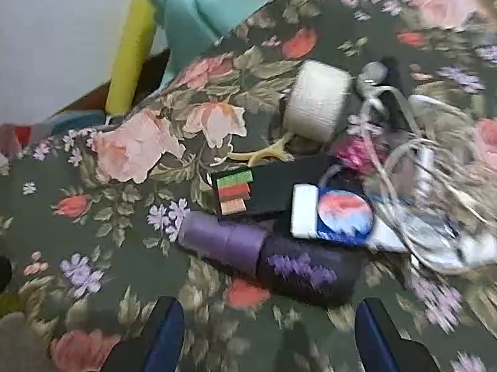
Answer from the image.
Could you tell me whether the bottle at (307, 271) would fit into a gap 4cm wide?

yes

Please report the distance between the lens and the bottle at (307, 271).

6.3in.

